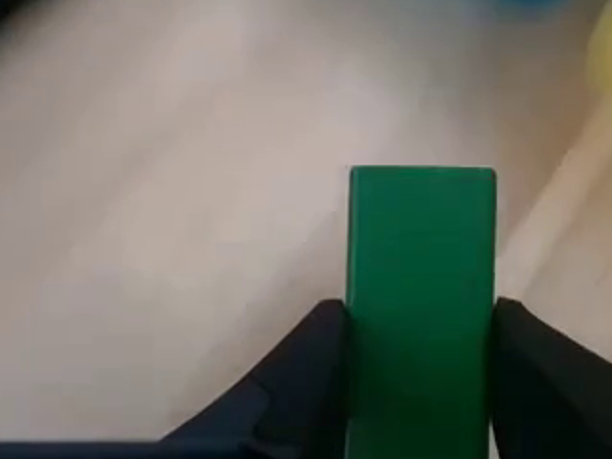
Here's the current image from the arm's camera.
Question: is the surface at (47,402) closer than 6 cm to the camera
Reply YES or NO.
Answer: NO.

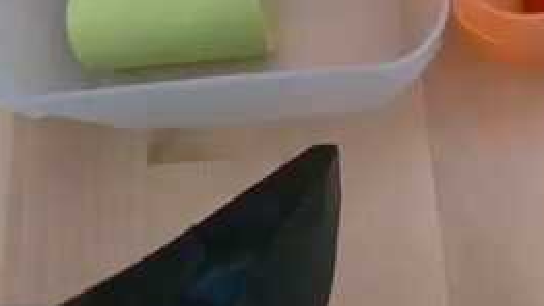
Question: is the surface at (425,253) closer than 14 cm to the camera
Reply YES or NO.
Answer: NO.

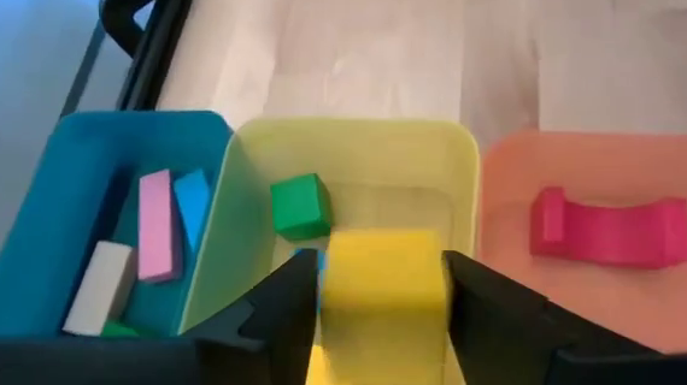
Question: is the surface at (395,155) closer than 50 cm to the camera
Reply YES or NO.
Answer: YES.

